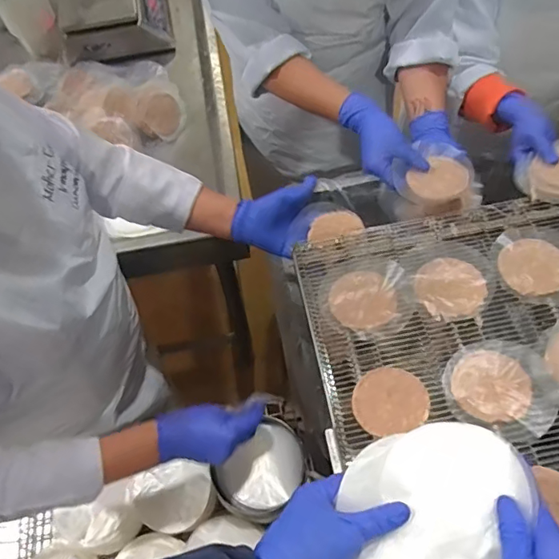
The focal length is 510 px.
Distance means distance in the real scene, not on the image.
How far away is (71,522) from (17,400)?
0.943 ft

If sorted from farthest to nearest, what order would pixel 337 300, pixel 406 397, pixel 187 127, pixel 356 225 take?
pixel 187 127
pixel 356 225
pixel 337 300
pixel 406 397

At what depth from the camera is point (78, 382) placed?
28.07 inches

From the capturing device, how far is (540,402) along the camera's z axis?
1.876 ft

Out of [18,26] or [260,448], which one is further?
[18,26]

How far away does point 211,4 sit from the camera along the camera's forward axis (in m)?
0.797

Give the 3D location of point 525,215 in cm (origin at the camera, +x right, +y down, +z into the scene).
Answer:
(35.0, -9.0, 72.9)

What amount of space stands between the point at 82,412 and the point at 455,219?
2.024 feet

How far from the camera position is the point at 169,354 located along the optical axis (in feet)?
5.338

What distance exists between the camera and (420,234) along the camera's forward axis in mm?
728

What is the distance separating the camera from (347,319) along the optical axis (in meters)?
0.654

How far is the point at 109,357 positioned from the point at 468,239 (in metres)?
0.547

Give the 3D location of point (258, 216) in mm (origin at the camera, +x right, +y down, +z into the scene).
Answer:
(-33, -98, 796)

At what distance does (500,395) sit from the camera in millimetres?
587

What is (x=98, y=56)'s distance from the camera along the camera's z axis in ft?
4.204

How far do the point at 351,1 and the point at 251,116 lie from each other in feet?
1.220

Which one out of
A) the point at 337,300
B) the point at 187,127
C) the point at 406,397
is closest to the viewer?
the point at 406,397

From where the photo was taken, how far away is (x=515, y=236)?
27.68 inches

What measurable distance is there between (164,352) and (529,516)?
4.389 feet

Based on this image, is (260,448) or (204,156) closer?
(260,448)

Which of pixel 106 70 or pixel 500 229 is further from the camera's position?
pixel 106 70

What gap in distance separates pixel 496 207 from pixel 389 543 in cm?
51.4

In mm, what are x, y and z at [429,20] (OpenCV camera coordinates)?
(248, -428, 849)
